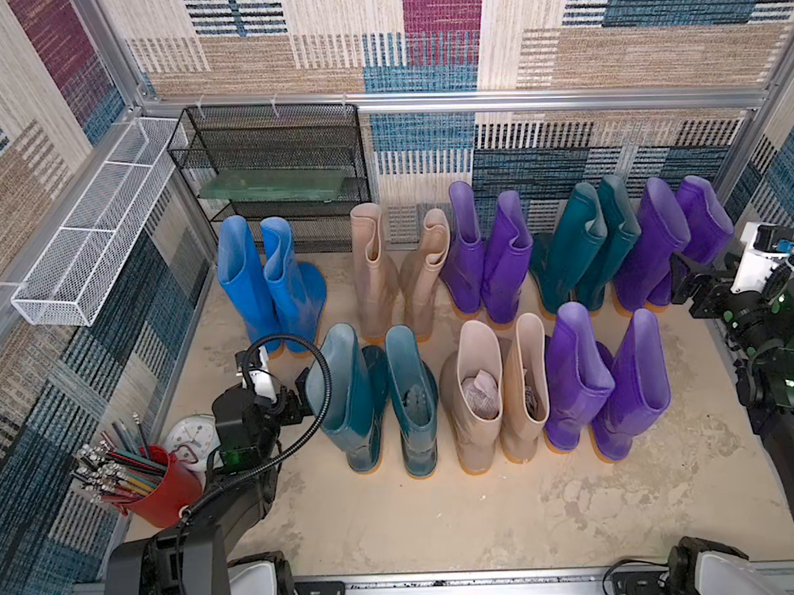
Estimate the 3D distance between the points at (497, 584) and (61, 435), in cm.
70.8
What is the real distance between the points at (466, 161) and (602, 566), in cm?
80.6
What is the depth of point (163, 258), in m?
1.04
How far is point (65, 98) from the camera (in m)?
0.78
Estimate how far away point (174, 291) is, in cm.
109.3
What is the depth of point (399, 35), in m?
0.88
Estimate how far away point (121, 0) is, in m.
0.82
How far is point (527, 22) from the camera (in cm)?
86.6
